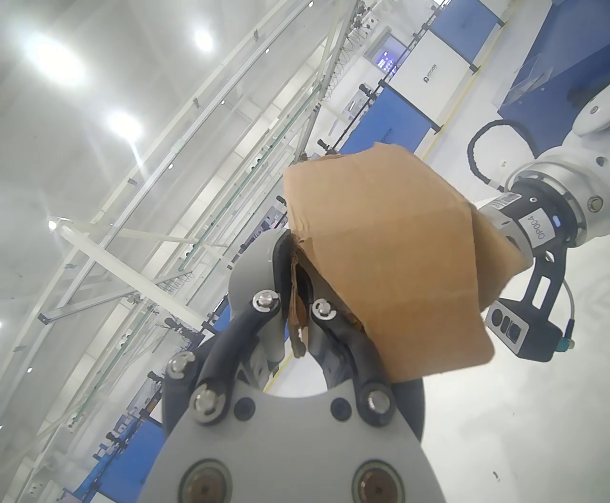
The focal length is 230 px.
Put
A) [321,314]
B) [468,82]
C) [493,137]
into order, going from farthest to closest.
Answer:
[468,82], [493,137], [321,314]

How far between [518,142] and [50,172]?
514.0 centimetres

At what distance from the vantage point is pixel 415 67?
3.295m

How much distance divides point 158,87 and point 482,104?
14.827 feet

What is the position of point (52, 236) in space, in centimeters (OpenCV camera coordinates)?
(-357.4, -22.5, 311.0)

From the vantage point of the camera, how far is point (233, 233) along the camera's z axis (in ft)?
19.278

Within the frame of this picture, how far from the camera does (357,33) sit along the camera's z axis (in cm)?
518.5

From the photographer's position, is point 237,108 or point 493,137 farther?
point 237,108

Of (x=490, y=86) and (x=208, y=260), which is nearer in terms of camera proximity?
(x=490, y=86)

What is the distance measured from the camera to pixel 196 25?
3277 mm

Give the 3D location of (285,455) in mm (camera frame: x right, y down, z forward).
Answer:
(-3, 47, 50)

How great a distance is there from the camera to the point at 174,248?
5417mm

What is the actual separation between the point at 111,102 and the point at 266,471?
14.622 feet

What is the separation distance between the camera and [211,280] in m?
5.748

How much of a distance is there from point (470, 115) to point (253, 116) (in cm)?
428.6

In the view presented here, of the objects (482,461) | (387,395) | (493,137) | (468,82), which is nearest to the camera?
(387,395)

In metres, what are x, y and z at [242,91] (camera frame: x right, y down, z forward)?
(-1.129, -3.378, 4.685)

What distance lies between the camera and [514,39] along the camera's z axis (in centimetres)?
271.2

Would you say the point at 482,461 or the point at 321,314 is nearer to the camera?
the point at 321,314

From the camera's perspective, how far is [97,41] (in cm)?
247.4

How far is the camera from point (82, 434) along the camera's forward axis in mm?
4237

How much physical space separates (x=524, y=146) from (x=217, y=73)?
4387mm

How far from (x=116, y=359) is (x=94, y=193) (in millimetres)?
3857
